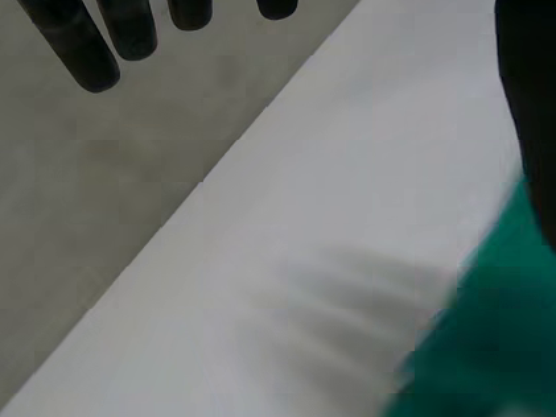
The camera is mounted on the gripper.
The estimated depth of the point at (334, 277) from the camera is 332 millimetres.
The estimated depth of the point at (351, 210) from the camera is 369 millimetres.
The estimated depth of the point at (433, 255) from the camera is 286 millimetres.
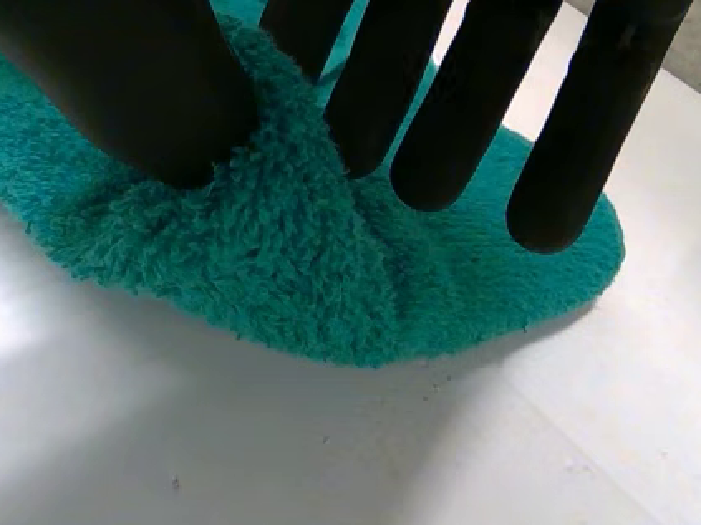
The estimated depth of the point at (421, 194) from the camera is 139 millimetres.
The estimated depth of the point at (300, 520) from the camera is 141 millimetres.
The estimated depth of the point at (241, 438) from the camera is 148 millimetres.
